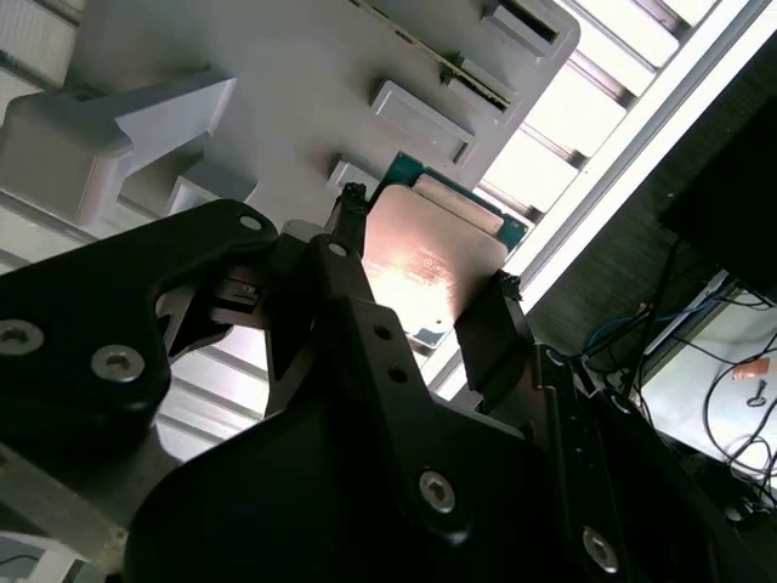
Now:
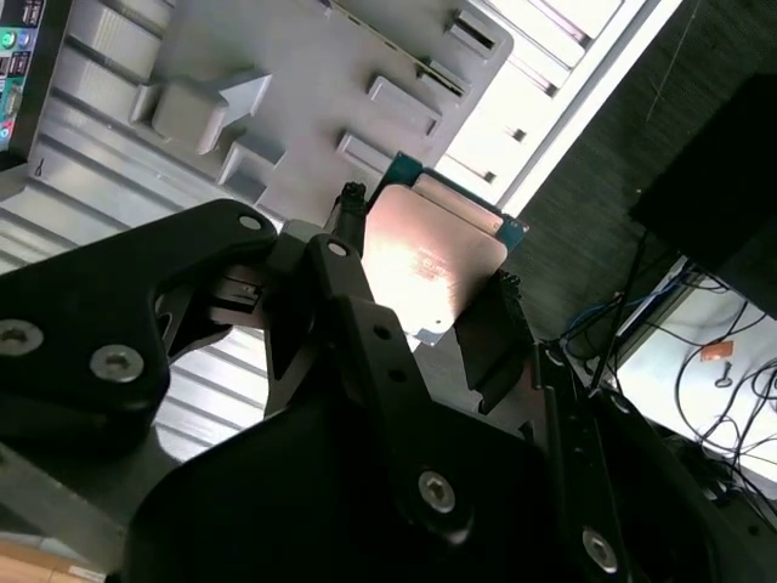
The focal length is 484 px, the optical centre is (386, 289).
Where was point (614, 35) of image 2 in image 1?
[724, 22]
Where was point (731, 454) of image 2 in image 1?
[761, 476]
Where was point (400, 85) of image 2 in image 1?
[417, 94]
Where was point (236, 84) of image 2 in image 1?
[163, 99]
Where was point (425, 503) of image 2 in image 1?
on the gripper
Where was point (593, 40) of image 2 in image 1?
[692, 28]
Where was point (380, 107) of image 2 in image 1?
[388, 124]
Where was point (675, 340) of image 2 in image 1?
[706, 357]
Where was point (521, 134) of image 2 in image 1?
[580, 158]
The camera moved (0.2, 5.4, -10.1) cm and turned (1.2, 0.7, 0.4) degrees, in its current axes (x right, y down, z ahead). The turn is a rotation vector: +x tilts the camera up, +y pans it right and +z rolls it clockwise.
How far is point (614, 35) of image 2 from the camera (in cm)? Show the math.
In image 1: (724, 22)
Lens distortion: small
With the camera's turn undone = (724, 22) rotated by (-1.2, -0.7, -0.4) degrees = (710, 35)
Shift in x = 710 - 614 = 96 px
Pixels from centre = 710 - 386 = 324 px
Depth = (focal length * move right - pixels from centre * move ahead) / shift = (484 * 0.2 - 324 * (-10.1)) / 96 = (96.8 - (-3272.4)) / 96 = 3369.2 / 96 = 35.1 cm
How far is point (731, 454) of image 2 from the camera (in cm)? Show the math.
In image 1: (761, 476)
Lens distortion: small
With the camera's turn undone = (761, 476) rotated by (-1.2, -0.7, -0.4) degrees = (756, 483)
Shift in y = 483 - 454 = 29 px
Pixels from centre = 483 - 289 = 194 px
Depth = (focal length * move down - pixels from centre * move ahead) / shift = (484 * 5.4 - 194 * (-10.1)) / 29 = (2613.6 - (-1959.4)) / 29 = 4573 / 29 = 157.7 cm
